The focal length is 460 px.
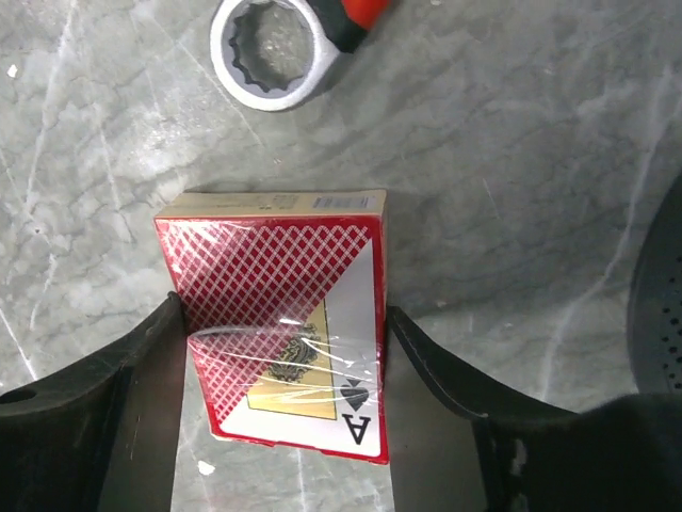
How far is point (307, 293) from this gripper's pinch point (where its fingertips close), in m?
0.022

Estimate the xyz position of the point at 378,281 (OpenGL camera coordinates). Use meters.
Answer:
(0.010, -0.007, -0.123)

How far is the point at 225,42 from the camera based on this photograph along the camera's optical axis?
0.363ft

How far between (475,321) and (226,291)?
0.080m

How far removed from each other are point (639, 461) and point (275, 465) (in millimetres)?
195

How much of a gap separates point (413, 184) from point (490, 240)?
1.11 inches

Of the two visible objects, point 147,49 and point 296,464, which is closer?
point 147,49

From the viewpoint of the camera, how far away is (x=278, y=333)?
0.137 metres

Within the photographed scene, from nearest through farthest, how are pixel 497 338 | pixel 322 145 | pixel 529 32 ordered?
pixel 529 32
pixel 322 145
pixel 497 338

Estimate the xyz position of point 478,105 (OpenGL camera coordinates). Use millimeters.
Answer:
(35, 38, -120)

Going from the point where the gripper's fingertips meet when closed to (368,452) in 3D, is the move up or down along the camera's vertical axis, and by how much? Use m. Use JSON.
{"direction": "down", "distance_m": 0.046}

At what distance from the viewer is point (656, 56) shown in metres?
0.109

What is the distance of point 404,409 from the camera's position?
4.01 inches

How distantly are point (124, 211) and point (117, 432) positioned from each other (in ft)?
0.323

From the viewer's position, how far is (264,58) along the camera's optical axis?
0.119 meters

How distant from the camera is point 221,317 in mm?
139

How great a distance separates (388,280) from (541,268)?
4.5 cm

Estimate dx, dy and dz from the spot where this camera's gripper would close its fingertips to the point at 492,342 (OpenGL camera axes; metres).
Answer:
(0.066, -0.010, -0.006)

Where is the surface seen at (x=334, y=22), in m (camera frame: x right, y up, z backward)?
(-0.002, 0.052, -0.103)

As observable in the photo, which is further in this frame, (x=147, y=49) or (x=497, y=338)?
(x=497, y=338)

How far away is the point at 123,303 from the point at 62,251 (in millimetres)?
30

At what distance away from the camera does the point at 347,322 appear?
0.131 meters

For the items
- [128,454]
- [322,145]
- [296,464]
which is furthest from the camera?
[296,464]

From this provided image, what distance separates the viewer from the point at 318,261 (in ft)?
0.406

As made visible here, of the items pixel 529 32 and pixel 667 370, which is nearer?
pixel 529 32

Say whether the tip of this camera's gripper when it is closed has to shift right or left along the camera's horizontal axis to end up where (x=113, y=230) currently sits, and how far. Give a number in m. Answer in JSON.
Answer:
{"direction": "left", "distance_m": 0.064}

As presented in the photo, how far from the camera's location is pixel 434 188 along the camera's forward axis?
133 mm
